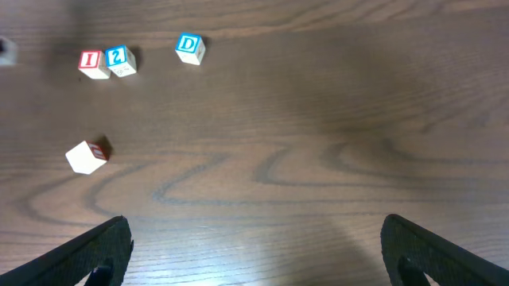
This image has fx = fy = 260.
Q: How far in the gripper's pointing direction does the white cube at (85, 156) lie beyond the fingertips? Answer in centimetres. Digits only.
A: 22.4
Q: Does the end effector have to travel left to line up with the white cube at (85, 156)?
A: yes
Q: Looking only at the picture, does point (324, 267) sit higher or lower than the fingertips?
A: lower
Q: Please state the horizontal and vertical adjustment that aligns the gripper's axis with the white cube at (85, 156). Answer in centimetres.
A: left 22.0, then down 8.6
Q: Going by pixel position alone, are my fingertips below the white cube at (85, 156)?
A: yes
